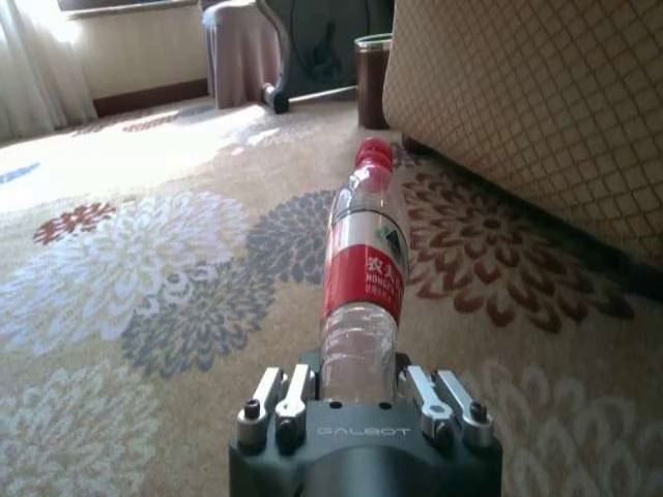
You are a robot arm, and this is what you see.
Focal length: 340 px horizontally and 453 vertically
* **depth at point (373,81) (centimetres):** 132.9
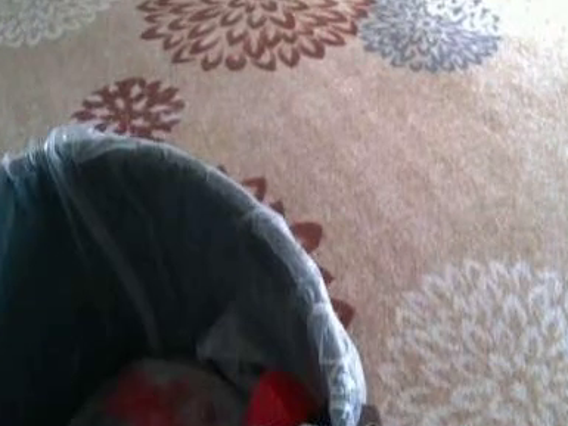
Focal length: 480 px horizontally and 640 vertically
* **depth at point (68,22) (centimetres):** 118.1
